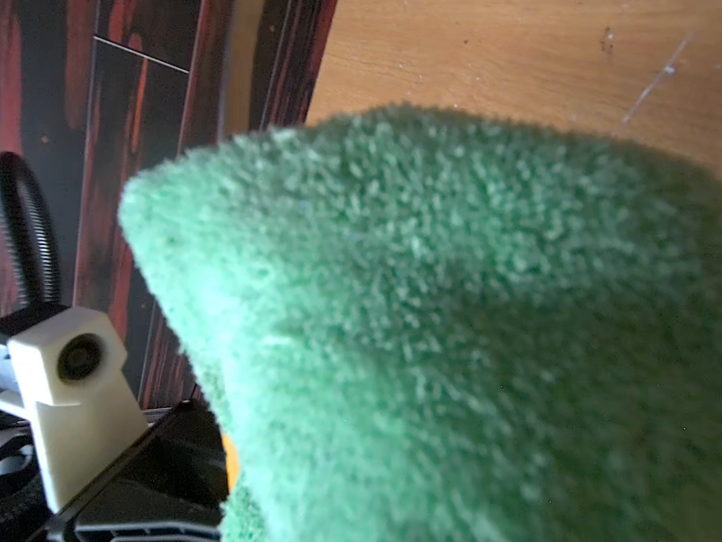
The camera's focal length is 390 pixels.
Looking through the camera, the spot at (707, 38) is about 8 inches away.
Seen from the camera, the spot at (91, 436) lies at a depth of 7 inches.
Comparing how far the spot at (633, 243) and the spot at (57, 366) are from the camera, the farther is the spot at (57, 366).
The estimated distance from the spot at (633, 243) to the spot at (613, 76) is 9 inches.
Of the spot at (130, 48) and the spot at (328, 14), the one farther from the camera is the spot at (328, 14).
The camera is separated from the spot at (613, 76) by 9 inches.
